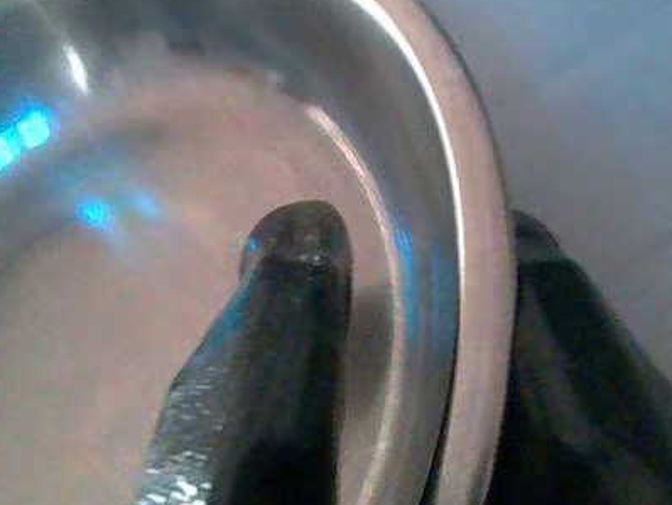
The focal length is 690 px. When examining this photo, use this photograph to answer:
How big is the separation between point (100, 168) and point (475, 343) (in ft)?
0.377

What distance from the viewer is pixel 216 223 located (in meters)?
0.134

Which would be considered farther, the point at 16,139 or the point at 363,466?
the point at 16,139

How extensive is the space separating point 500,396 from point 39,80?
135 mm

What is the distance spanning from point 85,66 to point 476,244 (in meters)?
0.114

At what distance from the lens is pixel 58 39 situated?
149 mm

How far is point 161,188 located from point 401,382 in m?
0.074

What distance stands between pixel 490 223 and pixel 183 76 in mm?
95

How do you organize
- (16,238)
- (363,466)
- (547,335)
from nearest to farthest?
(547,335)
(363,466)
(16,238)

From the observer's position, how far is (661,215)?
3.71 inches

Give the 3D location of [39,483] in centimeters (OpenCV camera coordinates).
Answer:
(-5.1, 4.0, 12.1)

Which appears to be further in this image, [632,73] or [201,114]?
[201,114]

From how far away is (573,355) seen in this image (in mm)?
63

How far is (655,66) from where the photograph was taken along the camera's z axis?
0.106m

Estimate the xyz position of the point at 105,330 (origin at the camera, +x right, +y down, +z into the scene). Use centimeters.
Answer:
(-4.4, 1.5, 13.3)

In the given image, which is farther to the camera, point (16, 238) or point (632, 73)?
point (16, 238)

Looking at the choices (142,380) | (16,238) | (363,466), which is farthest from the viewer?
(16,238)

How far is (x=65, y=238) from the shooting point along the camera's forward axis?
0.500 ft

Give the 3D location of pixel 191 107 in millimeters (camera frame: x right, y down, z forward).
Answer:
(-31, -32, 146)

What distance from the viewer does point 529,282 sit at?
69 millimetres

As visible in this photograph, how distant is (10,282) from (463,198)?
11.6 cm

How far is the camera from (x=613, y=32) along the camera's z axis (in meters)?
0.111

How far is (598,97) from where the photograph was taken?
0.350 feet
